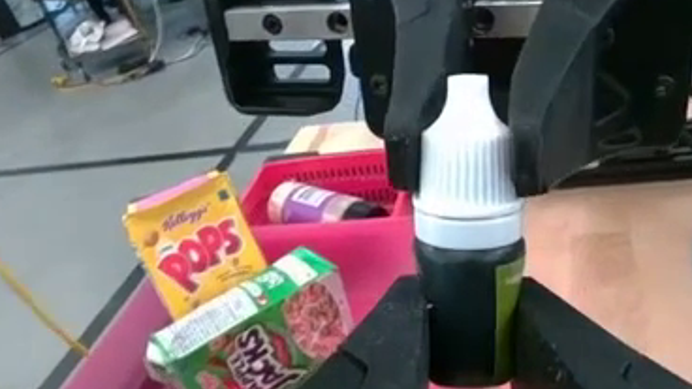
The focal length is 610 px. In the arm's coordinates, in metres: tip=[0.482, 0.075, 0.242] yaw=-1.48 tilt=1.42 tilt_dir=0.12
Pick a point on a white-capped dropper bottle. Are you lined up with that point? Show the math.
White-capped dropper bottle: at (465, 202)
Going straight down, the gripper lands at: (469, 298)
Offset right in the image ≈ 0.003 m
Offset up in the image ≈ -0.008 m, ignoring height (the point only appears above the landing spot because of the viewpoint)
Image right, in the arm's axes = (cos(yaw), sin(yaw)) = (cos(-1.48), sin(-1.48)) = (0.091, -0.996)
Image up, in the arm's axes = (-sin(yaw), cos(yaw)) = (0.996, 0.091)
Move = offset right * image right + offset up * image up = 0.003 * (0.091, -0.996) + (-0.008) * (0.996, 0.091) = (-0.008, -0.004) m
Target = tip + move = (0.482, 0.075) + (-0.008, -0.004) = (0.474, 0.071) m
Distance to move = sqrt((-0.008)^2 + (-0.004)^2) = 0.009 m
Lined up (within 0.02 m)? 0.009 < 0.02, so yes
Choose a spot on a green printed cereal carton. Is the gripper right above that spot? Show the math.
Green printed cereal carton: at (251, 342)
Going straight down, the gripper lands at: (469, 298)
Offset right in the image ≈ -0.149 m
Offset up in the image ≈ 0.199 m, ignoring height (the point only appears below the landing spot because of the viewpoint)
Image right, in the arm's axes = (cos(yaw), sin(yaw)) = (cos(-1.48), sin(-1.48)) = (0.091, -0.996)
Image up, in the arm's axes = (-sin(yaw), cos(yaw)) = (0.996, 0.091)
Move = offset right * image right + offset up * image up = -0.149 * (0.091, -0.996) + 0.199 * (0.996, 0.091) = (0.185, 0.167) m
Target = tip + move = (0.482, 0.075) + (0.185, 0.167) = (0.667, 0.242) m
Distance to move = sqrt(0.185^2 + 0.167^2) = 0.249 m
Lined up (within 0.02 m)? 0.249 >= 0.02, so no
